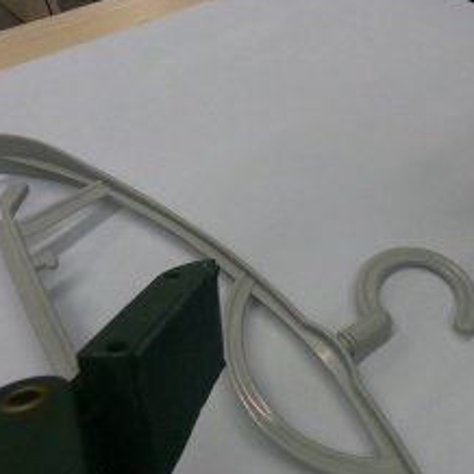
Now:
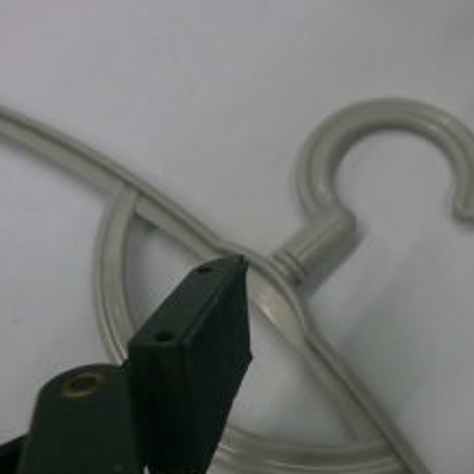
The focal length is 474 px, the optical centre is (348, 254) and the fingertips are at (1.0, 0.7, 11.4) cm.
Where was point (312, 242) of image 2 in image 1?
[364, 329]
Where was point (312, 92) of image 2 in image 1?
[369, 235]
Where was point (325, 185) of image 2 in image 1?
[373, 295]
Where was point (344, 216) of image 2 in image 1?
[385, 316]
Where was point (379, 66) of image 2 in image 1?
[413, 226]
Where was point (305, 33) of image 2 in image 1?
[368, 196]
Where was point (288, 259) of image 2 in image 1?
[348, 337]
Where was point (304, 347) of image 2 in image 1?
[353, 394]
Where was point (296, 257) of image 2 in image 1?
[354, 337]
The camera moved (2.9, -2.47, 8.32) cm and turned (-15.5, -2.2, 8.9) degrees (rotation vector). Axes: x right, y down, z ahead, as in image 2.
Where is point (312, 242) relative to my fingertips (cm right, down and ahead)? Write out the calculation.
Match in image 1: (364, 329)
Lens distortion: small
Without the rotation = (364, 329) rotated by (15.5, 2.2, -8.9) degrees = (384, 196)
Shift in x = 384 - 312 = 72 px
Pixels from centre = 384 - 348 = 36 px
Depth = (focal length * move right - pixels from centre * move ahead) / shift = (474 * 2.9 - 36 * 8.32) / 72 = (1374.6 - 299.52) / 72 = 1075.08 / 72 = 14.9 cm
Right of the camera = (x - centre x) * depth / focal length = (312 - 348) * 14.9 / 474 = -1.1 cm
Down from the camera = (y - centre y) * depth / focal length = (242 - 254) * 14.9 / 474 = -0.4 cm
Offset = (right, down, depth) - fingertips = (-1.1, -0.4, 14.9) - (1.0, 0.7, 11.4) = (-2.1, -1.1, 3.5) cm
Between the fingers? no
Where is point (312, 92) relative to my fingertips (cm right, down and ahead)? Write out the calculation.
Match in image 1: (369, 235)
Lens distortion: small
Without the rotation = (369, 235) rotated by (15.5, 2.2, -8.9) degrees = (375, 97)
Shift in x = 375 - 312 = 63 px
Pixels from centre = 375 - 348 = 27 px
Depth = (focal length * move right - pixels from centre * move ahead) / shift = (474 * 2.9 - 27 * 8.32) / 63 = (1374.6 - 224.64) / 63 = 1149.96 / 63 = 18.3 cm
Right of the camera = (x - centre x) * depth / focal length = (312 - 348) * 18.3 / 474 = -1.4 cm
Down from the camera = (y - centre y) * depth / focal length = (92 - 254) * 18.3 / 474 = -6.3 cm
Offset = (right, down, depth) - fingertips = (-1.4, -6.3, 18.3) - (1.0, 0.7, 11.4) = (-2.4, -7.0, 6.9) cm
Between the fingers? no
